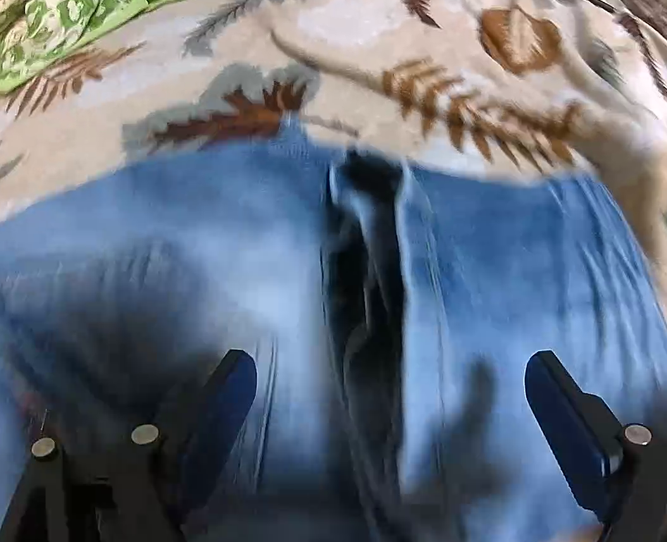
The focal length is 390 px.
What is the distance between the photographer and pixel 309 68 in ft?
0.842

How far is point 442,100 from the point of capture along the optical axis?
23.8 centimetres

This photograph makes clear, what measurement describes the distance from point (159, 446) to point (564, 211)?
200 mm

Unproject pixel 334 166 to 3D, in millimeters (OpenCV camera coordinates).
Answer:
(0, -44, 158)

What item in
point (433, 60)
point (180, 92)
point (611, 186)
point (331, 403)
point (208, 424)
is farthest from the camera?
point (433, 60)

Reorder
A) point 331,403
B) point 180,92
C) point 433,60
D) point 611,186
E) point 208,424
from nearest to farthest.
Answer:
point 208,424 → point 331,403 → point 611,186 → point 180,92 → point 433,60

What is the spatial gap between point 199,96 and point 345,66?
108 mm

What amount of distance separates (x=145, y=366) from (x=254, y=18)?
30.0cm

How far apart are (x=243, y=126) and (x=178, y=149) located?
0.044 meters

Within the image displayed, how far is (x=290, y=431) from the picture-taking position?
0.135 metres

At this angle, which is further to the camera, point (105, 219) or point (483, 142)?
point (483, 142)

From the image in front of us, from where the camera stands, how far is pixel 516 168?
0.224m

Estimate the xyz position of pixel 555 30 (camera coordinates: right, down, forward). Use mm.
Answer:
(238, -267, 317)

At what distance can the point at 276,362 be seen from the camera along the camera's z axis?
144 millimetres

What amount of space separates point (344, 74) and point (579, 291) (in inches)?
8.33

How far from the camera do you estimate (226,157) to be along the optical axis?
15.6cm

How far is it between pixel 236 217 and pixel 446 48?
0.817 ft

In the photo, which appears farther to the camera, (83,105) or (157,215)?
(83,105)

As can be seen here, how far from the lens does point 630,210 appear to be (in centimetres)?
20.4

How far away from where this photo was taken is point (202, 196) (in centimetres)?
15.4

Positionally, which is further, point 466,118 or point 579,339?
point 466,118

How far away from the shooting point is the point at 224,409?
91 millimetres

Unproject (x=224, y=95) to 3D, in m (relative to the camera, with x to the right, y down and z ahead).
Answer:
(-0.078, -0.118, 0.241)
